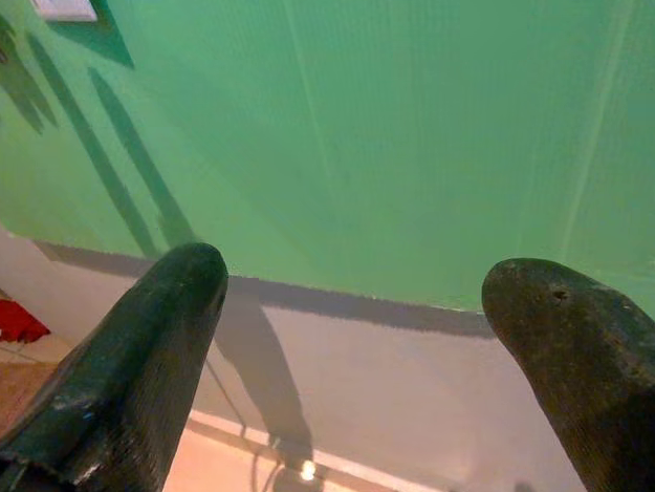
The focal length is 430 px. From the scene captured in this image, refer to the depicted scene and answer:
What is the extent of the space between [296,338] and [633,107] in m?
0.330

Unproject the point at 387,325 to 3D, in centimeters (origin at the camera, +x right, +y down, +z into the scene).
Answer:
(4.7, 6.2, 33.3)

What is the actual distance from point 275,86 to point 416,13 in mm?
74

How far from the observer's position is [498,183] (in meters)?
0.188

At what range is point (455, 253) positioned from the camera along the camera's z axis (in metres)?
0.226

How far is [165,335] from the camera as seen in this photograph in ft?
0.220

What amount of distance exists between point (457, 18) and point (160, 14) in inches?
5.35

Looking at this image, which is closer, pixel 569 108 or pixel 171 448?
pixel 171 448

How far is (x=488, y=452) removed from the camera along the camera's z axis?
0.434 metres

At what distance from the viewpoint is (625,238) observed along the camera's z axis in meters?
0.184

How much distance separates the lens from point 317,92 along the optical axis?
7.60 inches

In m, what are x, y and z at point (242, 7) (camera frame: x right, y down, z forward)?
(-0.036, -0.102, 0.179)

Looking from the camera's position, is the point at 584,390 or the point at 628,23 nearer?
the point at 584,390

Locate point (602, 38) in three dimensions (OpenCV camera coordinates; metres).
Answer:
(0.091, -0.069, 0.139)

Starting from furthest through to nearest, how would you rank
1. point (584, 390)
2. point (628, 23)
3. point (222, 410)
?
point (222, 410), point (628, 23), point (584, 390)

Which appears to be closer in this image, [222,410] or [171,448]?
[171,448]

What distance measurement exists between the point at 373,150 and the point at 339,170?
0.96 inches

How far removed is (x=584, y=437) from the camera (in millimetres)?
69

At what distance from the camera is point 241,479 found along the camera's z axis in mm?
769

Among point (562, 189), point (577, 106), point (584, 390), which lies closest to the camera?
point (584, 390)

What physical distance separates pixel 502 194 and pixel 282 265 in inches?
6.33

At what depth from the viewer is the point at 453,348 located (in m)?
0.318

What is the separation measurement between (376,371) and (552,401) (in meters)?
0.336
